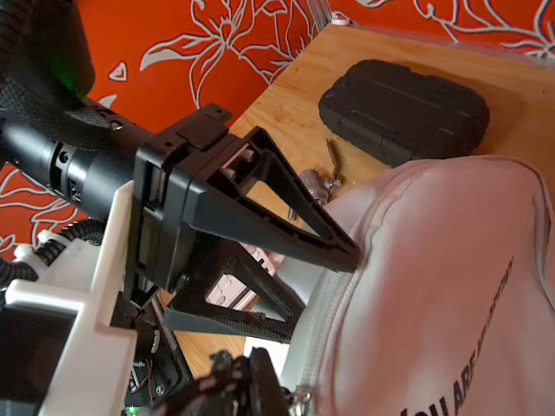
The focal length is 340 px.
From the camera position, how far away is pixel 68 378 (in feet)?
0.318

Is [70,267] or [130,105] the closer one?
[70,267]

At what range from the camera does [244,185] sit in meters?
0.164

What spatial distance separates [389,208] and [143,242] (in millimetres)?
119

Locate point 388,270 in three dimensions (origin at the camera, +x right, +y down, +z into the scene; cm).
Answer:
(4.7, 2.4, 15.5)

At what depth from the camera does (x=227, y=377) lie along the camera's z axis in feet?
0.273

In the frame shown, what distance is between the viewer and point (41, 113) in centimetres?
15.0

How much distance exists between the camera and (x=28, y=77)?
0.134 metres

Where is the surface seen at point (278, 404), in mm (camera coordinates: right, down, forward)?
(0, 39, 76)

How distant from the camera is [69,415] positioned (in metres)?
0.092

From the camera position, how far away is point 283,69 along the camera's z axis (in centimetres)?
89.7

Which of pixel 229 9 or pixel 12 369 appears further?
pixel 229 9

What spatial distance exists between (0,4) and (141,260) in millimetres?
114

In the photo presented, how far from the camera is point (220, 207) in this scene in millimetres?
135

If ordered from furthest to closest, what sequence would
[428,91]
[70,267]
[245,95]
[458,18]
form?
[245,95], [458,18], [428,91], [70,267]

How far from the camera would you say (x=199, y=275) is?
0.192 metres

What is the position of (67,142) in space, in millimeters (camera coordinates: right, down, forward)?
(-110, -32, 162)

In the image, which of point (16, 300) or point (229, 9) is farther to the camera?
point (229, 9)

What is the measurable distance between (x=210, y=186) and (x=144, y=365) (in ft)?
1.827

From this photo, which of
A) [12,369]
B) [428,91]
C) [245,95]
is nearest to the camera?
[12,369]

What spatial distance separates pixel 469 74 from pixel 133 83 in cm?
64.4

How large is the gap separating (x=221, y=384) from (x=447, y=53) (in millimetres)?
721

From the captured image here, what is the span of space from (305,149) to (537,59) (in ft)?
1.298
